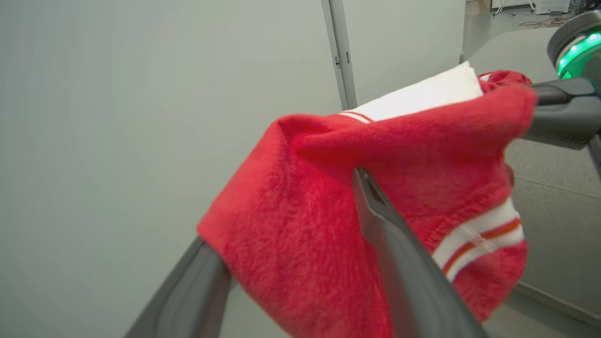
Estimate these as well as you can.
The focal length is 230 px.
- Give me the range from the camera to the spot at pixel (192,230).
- I'd say 21.5 in.
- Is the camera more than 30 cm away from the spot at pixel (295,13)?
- yes
